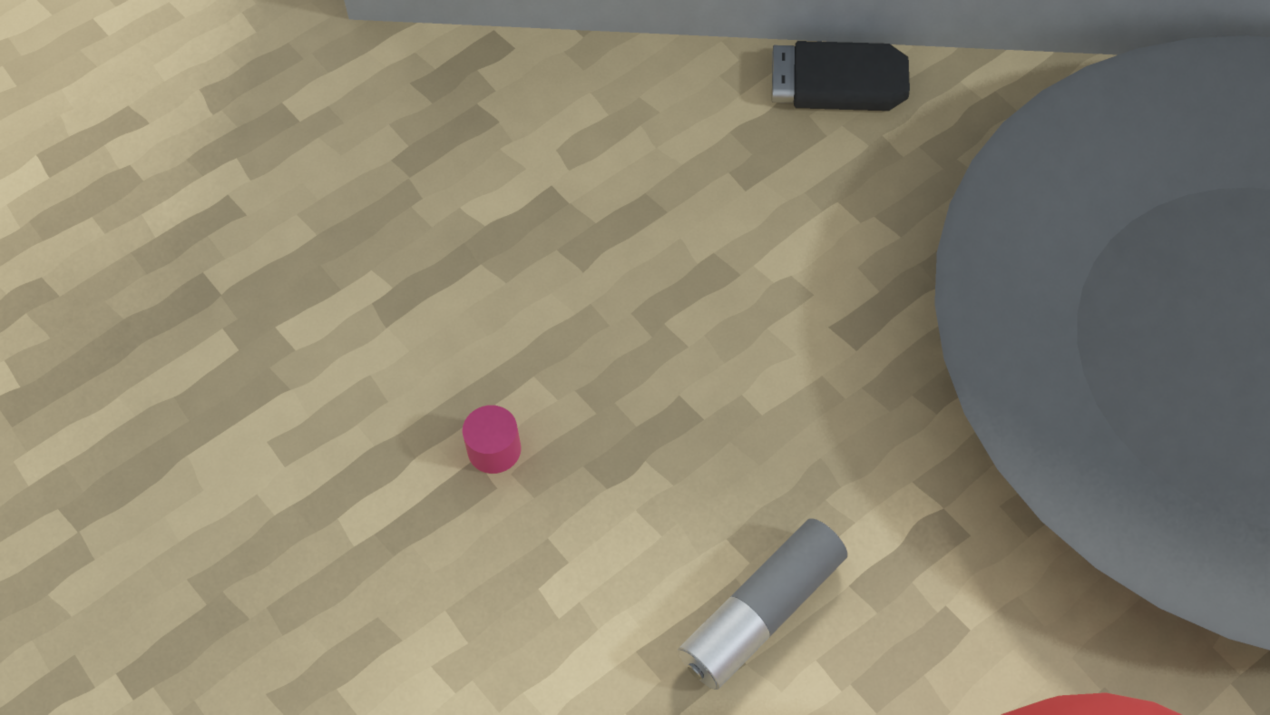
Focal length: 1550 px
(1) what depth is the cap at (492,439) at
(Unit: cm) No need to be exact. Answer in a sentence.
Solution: The camera is 42 cm from the cap at (492,439).
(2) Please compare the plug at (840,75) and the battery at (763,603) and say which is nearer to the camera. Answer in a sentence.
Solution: The battery is in front.
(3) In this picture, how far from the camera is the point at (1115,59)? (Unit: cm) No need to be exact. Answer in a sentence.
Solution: That's 47 cm.
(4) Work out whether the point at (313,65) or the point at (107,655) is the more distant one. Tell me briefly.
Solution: Probably the point at (313,65).
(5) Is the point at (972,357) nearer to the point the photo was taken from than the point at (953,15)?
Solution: Yes
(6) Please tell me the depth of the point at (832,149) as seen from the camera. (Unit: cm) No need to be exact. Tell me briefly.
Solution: Roughly 48 cm.
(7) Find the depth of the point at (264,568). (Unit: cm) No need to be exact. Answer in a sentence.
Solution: It's 41 cm away.
